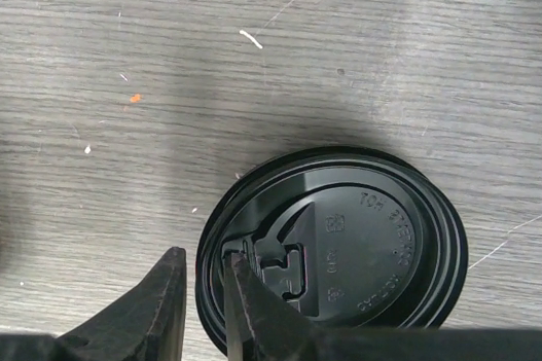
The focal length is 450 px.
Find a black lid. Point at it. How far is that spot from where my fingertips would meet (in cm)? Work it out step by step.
Where the fingertips would meet: pixel (203, 263), depth ≈ 14.9 cm
Black lid: pixel (344, 226), depth ≈ 15.8 cm
Forward = object depth - fingertip depth = 15.8 - 14.9 = 0.9 cm
Right of the fingertips ≈ 5.0 cm
Down from the fingertips ≈ -1.2 cm
Distance = √(forward² + right² + down²) = √(0.9² + 5.0² + (-1.2)²) = 5.2 cm
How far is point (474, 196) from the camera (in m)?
0.173
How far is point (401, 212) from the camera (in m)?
0.155
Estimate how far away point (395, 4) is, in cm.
14.9
